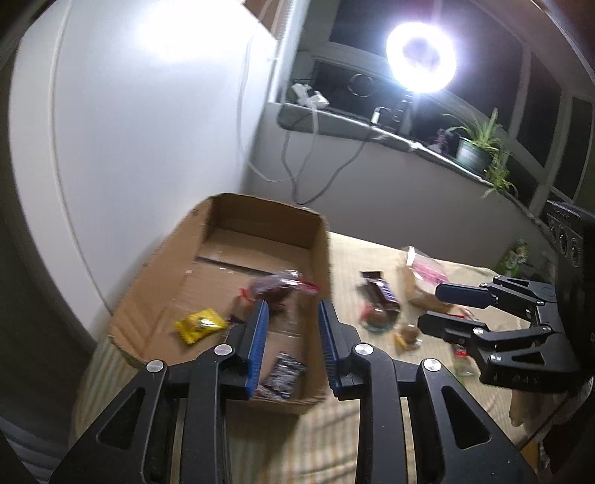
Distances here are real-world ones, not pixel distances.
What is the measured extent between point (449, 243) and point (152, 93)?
3.206 ft

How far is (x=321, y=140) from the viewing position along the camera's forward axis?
61.8cm

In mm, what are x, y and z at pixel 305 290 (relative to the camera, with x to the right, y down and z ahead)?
(13, 45, 243)

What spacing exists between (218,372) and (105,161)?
7.68 inches

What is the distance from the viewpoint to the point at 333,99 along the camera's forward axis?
1214 mm

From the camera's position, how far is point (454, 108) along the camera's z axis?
3.252 feet

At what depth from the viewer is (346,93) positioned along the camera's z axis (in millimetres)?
1182

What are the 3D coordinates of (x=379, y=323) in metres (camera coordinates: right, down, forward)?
(0.106, 0.092, 0.257)

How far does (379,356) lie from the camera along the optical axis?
7.1 cm

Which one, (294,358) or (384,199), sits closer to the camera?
(294,358)

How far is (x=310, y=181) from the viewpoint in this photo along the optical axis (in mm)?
698

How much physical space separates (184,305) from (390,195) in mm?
679

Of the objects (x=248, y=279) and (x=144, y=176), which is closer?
(x=144, y=176)

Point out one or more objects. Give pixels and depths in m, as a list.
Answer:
- cardboard box [238, 260]: 0.296 m
- yellow candy [199, 324]: 0.196 m

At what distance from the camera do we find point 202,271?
26.8 centimetres

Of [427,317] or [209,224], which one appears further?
[209,224]

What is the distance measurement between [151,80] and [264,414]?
0.33 m

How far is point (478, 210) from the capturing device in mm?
659
